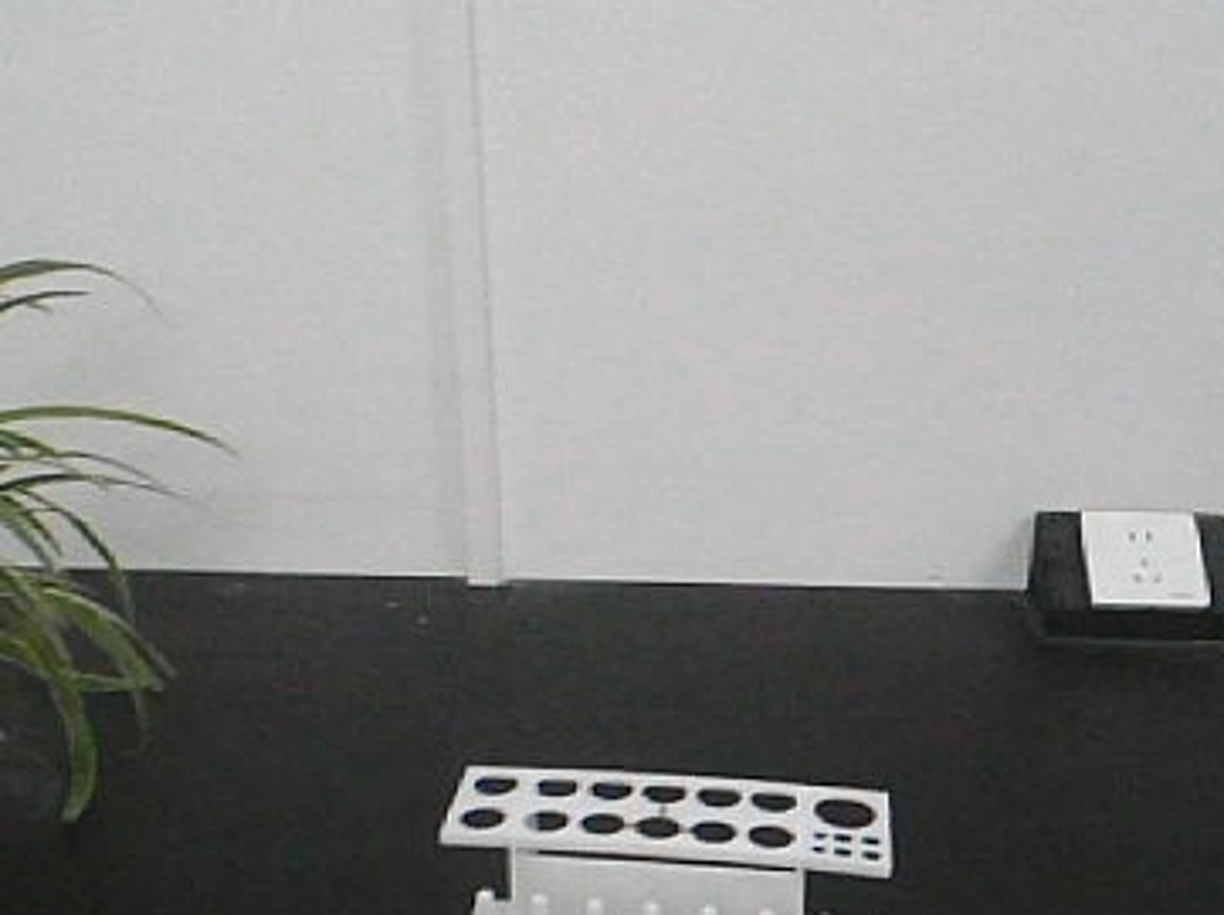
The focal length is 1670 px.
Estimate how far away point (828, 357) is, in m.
1.235
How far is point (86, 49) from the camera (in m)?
1.186
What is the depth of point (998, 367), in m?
1.240
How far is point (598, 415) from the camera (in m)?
1.267
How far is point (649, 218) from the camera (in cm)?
120.6
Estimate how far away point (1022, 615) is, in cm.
124.0
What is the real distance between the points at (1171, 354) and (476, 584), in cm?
55.4
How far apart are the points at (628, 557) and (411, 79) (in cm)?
38.8
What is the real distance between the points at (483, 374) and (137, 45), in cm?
33.2
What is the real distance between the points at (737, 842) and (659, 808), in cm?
4.8
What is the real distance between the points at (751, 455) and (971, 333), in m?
0.186
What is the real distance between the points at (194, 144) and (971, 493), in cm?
62.9
